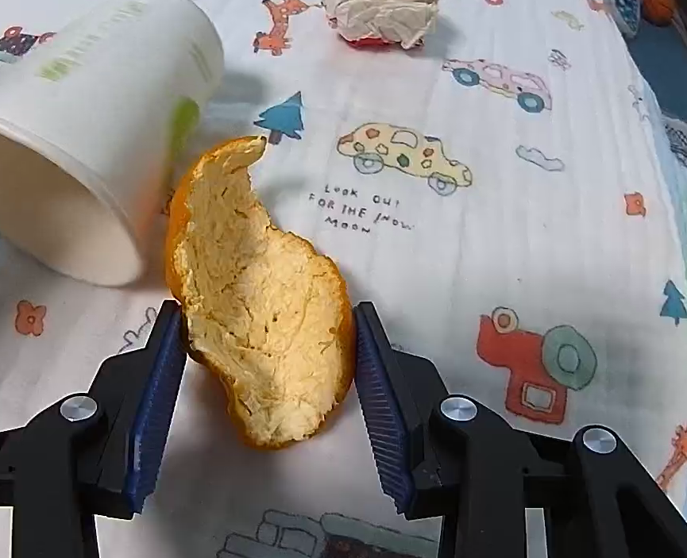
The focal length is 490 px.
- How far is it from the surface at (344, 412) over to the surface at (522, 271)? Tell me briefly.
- I get 75 mm.
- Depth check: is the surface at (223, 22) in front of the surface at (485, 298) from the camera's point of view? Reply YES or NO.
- NO
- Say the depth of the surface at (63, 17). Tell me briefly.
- Estimated at 198 mm.
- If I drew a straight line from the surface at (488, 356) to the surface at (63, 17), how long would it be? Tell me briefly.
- ~253 mm
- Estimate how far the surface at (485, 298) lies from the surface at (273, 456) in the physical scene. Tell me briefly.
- About 79 mm apart.
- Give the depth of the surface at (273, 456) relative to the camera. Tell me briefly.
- Maybe 126 mm.
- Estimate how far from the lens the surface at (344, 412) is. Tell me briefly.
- About 133 mm from the camera.
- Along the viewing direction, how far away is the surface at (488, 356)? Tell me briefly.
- Estimated at 144 mm.
